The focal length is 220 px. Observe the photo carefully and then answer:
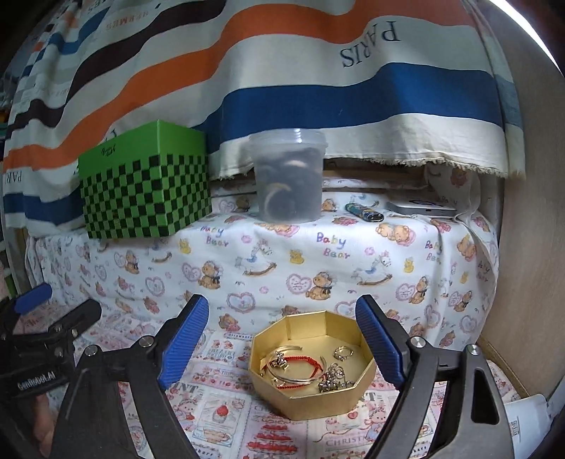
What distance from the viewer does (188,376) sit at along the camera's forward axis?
18.5cm

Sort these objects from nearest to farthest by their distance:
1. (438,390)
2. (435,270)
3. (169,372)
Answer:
(169,372) < (438,390) < (435,270)

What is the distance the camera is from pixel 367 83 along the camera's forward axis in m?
0.216

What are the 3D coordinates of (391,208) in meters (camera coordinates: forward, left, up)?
(0.276, -0.153, 0.042)

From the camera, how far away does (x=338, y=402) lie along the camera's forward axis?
131 millimetres

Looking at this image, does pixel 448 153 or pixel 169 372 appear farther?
pixel 448 153

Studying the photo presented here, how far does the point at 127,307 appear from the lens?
0.285m

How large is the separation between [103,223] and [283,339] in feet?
0.936

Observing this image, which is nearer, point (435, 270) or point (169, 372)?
point (169, 372)

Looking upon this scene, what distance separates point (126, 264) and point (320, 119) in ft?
1.149

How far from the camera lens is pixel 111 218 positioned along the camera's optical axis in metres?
0.217

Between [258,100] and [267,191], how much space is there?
0.120 meters

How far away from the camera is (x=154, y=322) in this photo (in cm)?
27.0

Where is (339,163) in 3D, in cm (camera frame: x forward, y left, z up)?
(38.0, -10.7, 14.0)

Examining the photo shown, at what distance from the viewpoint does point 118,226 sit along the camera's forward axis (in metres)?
0.220

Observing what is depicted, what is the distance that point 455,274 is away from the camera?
213 millimetres

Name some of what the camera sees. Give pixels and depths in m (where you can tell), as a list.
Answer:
- gold octagonal box (313, 367): 0.198 m
- printed cloth (219, 399): 0.159 m
- ring (343, 351)

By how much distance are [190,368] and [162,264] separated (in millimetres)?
137
